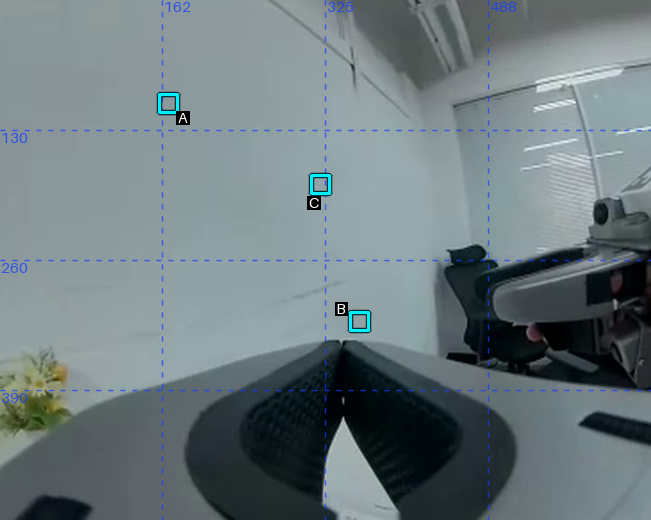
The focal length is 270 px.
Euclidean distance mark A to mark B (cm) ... 97.5
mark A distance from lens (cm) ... 49.4
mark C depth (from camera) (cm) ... 92.0
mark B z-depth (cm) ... 109.5
